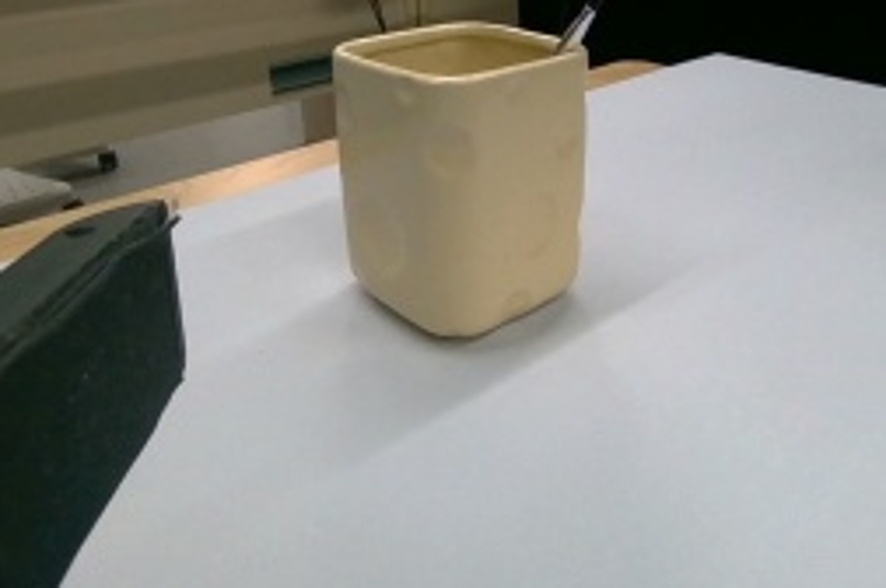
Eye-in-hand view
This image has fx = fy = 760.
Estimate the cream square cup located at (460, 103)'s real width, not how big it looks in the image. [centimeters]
Somewhere near 9.7 cm.

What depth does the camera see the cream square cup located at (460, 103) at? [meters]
That's 0.258 m.

